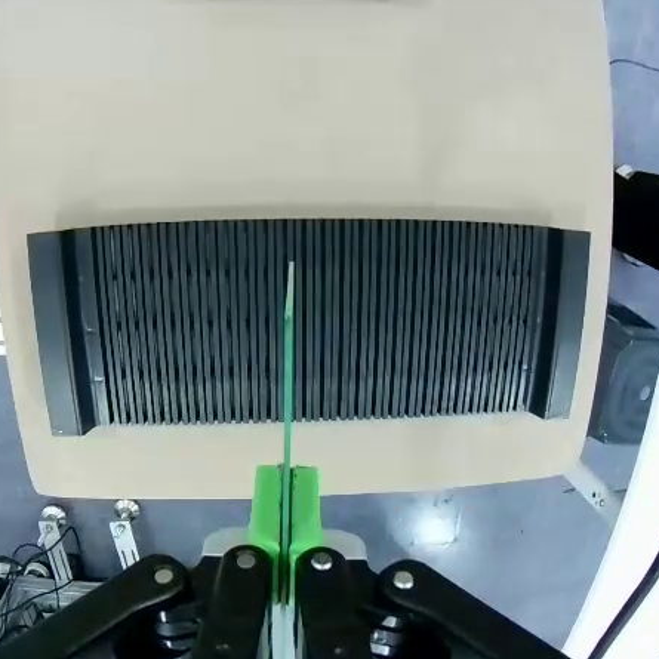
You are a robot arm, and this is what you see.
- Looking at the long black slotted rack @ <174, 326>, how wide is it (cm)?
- 17.7 centimetres
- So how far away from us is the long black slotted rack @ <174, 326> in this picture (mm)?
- 444 millimetres
